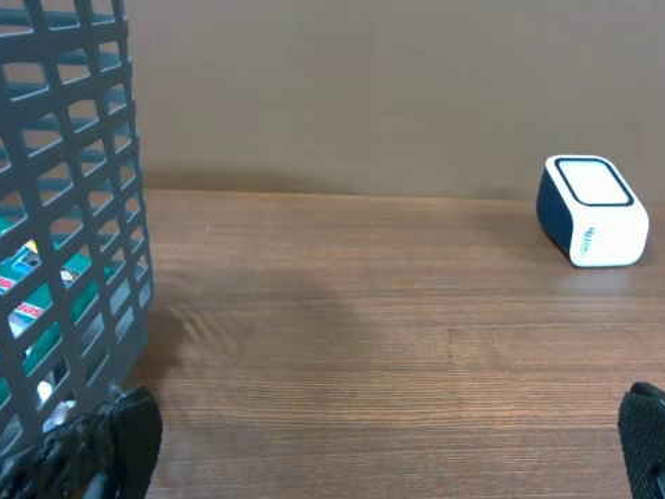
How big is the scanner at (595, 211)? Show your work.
Real size ~ 11.8 cm
Edges: (536, 211), (646, 211)
Size in the image = 646 - 536 = 110 px
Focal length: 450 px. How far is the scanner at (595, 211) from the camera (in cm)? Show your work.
Depth = focal length * real size / size in the image = 450 * 11.8 / 110 = 48.3 cm
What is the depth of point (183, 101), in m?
0.562
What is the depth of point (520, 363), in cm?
35.8
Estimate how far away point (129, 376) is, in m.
0.325
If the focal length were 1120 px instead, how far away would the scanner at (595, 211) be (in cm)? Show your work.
Depth = focal length * real size / size in the image = 1120 * 11.8 / 110 = 120.1 cm
